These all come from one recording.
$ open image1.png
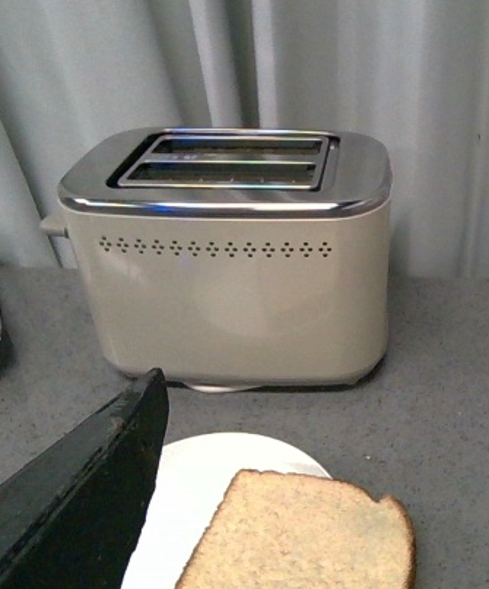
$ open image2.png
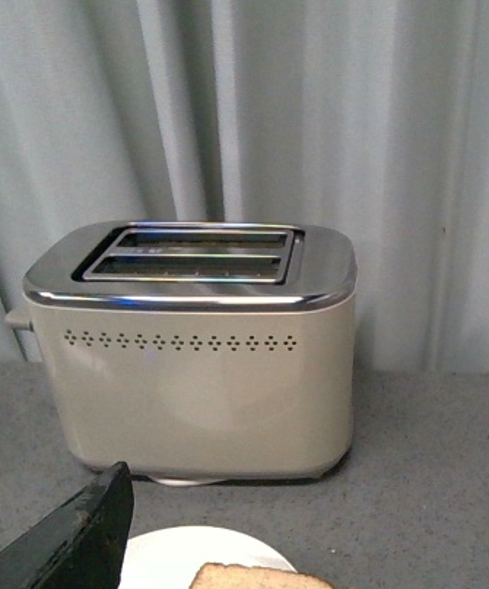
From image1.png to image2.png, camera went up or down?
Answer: Up.
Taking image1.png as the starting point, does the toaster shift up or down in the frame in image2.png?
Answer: Down.
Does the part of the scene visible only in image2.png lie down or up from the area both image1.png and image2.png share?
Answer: Up.
